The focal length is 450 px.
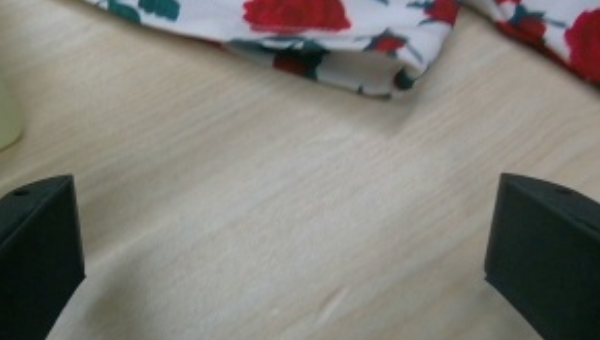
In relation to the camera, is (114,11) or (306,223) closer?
(306,223)

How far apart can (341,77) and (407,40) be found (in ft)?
0.068

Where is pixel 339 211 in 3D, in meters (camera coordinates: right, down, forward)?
(0.009, 0.010, 0.114)

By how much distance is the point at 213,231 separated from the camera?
10.9cm

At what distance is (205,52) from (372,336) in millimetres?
94

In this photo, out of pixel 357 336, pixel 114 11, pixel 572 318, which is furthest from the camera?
pixel 114 11

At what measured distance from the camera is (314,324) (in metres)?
0.101

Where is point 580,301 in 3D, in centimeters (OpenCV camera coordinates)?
(4.2, 2.0, 7.3)

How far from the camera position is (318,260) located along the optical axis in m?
0.108

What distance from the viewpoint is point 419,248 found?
111 millimetres

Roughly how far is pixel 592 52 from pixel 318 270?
0.333ft

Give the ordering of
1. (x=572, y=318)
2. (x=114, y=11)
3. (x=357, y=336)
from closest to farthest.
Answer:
1. (x=572, y=318)
2. (x=357, y=336)
3. (x=114, y=11)

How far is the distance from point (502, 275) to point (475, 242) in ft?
0.057

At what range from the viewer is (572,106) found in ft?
0.440

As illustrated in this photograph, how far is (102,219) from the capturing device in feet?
0.358

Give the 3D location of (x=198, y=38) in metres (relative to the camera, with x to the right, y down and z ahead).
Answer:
(-0.033, -0.043, 0.141)

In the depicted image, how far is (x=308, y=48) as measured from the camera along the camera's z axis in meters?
0.135

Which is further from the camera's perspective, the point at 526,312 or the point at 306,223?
the point at 306,223

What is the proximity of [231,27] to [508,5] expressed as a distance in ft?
0.277

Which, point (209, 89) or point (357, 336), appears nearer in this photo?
point (357, 336)

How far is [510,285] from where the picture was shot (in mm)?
89

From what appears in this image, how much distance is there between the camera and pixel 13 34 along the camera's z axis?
0.457 feet

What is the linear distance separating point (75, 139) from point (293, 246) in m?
0.068
